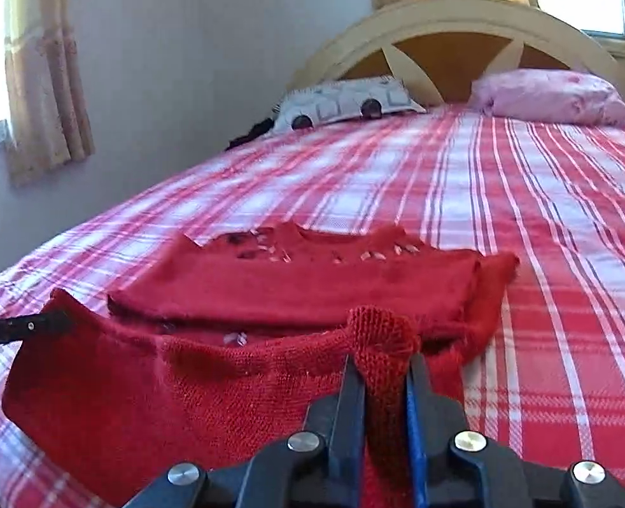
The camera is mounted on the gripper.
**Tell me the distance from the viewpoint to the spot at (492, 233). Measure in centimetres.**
44.1

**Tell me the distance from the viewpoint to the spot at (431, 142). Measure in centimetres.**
96.4

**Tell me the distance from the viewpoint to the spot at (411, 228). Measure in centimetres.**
49.5

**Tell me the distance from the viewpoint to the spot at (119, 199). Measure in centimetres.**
173.3

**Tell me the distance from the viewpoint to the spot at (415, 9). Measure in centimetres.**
155.0

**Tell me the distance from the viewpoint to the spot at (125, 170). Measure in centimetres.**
174.9

